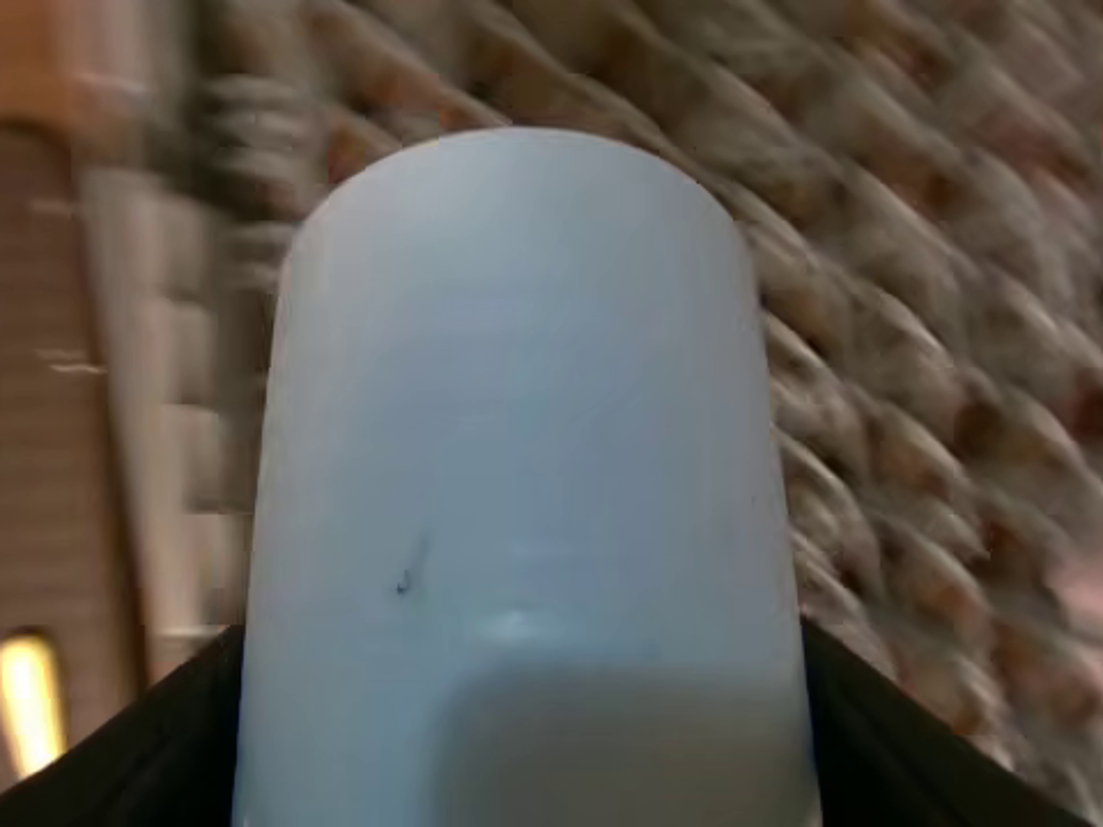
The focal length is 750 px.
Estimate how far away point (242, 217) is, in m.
0.338
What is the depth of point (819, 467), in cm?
32.5
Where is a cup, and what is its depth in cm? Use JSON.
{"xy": [513, 414], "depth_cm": 7.5}
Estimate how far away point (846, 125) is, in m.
0.323
